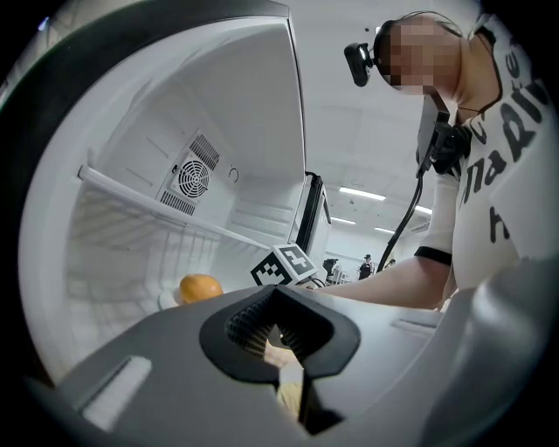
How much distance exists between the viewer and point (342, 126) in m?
2.276

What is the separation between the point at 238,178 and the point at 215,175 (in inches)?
3.92

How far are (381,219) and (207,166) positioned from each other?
681.6cm

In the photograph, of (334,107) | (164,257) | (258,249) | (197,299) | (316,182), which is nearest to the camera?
(197,299)

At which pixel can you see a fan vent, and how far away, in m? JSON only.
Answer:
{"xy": [185, 178], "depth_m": 0.228}

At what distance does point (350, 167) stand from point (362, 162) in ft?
1.226

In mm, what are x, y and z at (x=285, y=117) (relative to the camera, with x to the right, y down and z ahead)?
(12, -193, 204)

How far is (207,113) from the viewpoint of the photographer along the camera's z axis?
206mm

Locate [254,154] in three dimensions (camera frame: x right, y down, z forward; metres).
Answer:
(-0.063, -0.178, 0.321)

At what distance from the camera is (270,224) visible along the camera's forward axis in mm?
374

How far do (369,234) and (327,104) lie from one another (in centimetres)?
571.4

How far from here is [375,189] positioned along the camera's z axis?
12.016 feet

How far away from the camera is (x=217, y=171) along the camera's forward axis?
1.020 ft

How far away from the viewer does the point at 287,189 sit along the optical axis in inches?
15.48

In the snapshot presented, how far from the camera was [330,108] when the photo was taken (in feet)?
6.585

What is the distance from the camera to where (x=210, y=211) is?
323 mm

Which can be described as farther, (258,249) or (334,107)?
(334,107)
